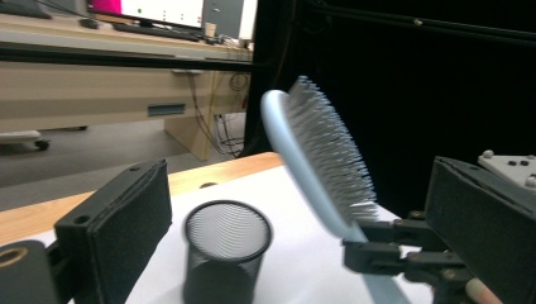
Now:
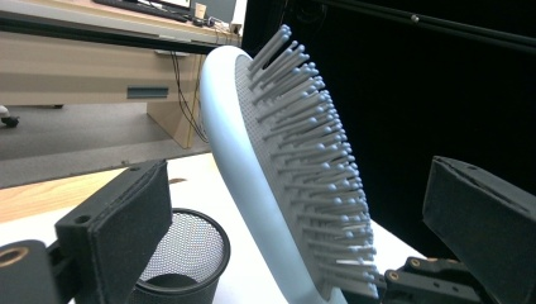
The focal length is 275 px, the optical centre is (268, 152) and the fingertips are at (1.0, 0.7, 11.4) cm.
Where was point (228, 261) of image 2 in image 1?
[272, 239]
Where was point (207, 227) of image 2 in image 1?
[251, 214]
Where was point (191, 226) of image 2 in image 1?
[234, 214]
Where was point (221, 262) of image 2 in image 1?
[266, 241]
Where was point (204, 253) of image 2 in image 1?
[249, 236]
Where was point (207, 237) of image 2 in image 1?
[251, 222]
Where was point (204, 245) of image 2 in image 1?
[248, 228]
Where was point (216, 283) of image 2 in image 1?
[262, 258]
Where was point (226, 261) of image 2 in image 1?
[270, 239]
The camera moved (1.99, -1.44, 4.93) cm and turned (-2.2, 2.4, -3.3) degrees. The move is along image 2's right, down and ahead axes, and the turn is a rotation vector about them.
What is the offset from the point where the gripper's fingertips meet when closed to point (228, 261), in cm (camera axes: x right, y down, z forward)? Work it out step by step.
Match in image 1: (272, 239)
Lens distortion: small
With the camera's turn undone = (272, 239) rotated by (2.2, -2.4, 3.3) degrees = (256, 227)
Disparity in y = 227 − 261 = -34 px
Pixels from centre = 227 − 152 = 75 px
Depth = (focal length × move down − pixels from centre × move ahead) ÷ disparity = (275 × (-1.44) − 75 × 4.93) ÷ (-34) = (-396 − 369.75) ÷ (-34) = -765.75 ÷ (-34) = 22.5 cm
Right of the camera = (x − centre x) × depth ÷ focal length = (228 − 268) × 22.5 ÷ 275 = -3.3 cm
Down from the camera = (y − centre y) × depth ÷ focal length = (261 − 152) × 22.5 ÷ 275 = 8.9 cm
From the fingertips = (right, down, depth) − fingertips = (-3.3, 8.9, 22.5) − (1.0, 0.7, 11.4) = (-4.3, 8.2, 11.1) cm
Between the fingers? no
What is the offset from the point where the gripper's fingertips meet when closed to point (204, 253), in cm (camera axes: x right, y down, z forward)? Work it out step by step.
Match in image 1: (249, 236)
Lens distortion: small
With the camera's turn undone = (249, 236) rotated by (2.2, -2.4, 3.3) degrees = (233, 223)
Disparity in y = 223 − 253 = -30 px
Pixels from centre = 223 − 152 = 71 px
Depth = (focal length × move down − pixels from centre × move ahead) ÷ disparity = (275 × (-1.44) − 71 × 4.93) ÷ (-30) = (-396 − 350.03) ÷ (-30) = -746.03 ÷ (-30) = 24.9 cm
Right of the camera ≈ -5.9 cm
Down from the camera ≈ 9.3 cm
From the fingertips = (right, down, depth) − fingertips = (-5.9, 9.3, 24.9) − (1.0, 0.7, 11.4) = (-6.9, 8.6, 13.5) cm
Between the fingers? no
